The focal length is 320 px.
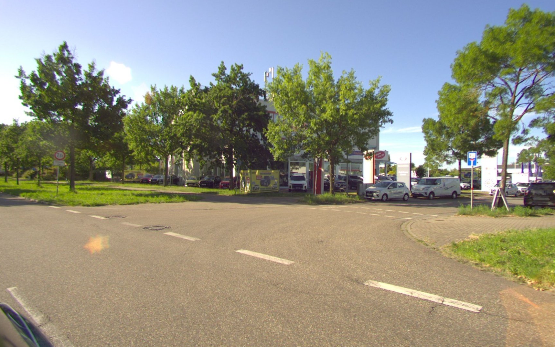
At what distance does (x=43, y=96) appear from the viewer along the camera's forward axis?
23.3 m

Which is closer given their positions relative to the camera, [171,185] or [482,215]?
[482,215]

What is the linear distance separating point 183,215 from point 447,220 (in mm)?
11061

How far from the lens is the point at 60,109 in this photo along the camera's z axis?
23250mm

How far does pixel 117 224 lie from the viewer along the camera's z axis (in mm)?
10591

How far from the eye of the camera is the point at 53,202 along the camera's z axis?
57.8ft

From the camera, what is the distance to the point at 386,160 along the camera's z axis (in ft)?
157

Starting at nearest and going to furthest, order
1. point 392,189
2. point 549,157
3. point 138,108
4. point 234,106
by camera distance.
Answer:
point 392,189 → point 234,106 → point 138,108 → point 549,157

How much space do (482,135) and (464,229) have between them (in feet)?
78.9

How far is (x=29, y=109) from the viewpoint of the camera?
23107mm

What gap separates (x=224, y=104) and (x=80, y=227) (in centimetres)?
1733

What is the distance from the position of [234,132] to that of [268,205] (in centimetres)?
1280

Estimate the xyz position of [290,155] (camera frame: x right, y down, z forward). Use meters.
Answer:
(0.96, -1.29, 23.76)

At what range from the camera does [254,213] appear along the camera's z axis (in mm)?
14157

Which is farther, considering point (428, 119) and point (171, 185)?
point (171, 185)

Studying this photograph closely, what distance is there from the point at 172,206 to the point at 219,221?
714cm

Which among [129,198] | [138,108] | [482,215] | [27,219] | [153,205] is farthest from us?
[138,108]

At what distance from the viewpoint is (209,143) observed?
31.7 meters

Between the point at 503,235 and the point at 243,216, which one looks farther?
the point at 243,216

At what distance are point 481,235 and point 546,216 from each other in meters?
7.33

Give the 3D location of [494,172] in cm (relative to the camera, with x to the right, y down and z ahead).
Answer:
(3060, -9, 4482)

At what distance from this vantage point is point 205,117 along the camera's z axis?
1027 inches

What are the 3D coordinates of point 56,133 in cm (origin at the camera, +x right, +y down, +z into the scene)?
(-1599, -284, 2361)
